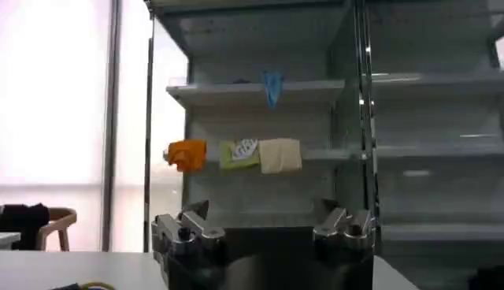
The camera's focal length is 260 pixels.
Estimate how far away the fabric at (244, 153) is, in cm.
124.5
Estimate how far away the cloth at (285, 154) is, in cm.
120.2
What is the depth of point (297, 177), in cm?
156.3
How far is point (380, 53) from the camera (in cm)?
123.7
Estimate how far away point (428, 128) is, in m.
1.479
